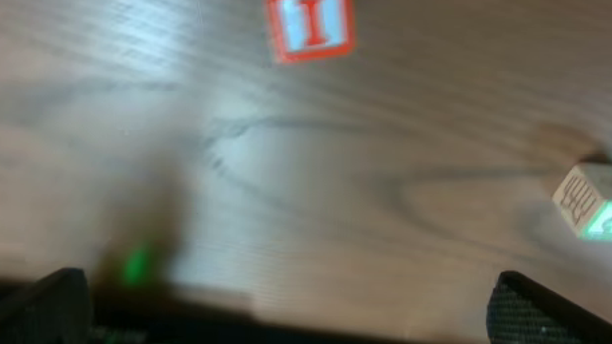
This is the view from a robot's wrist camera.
Please report the left/right offset of the plain wood block @ (605,205) from the gripper. Measure in inches. Use a full sentence.
Measured left/right from the fingertips, the plain wood block @ (605,205) sits 7 in to the right.
Looking down the gripper's axis, how far ahead of the tips is the plain wood block @ (605,205)? Measure in inches. Use a full sentence.
The fingertips would draw level with the plain wood block @ (605,205) after a forward move of 5 in.
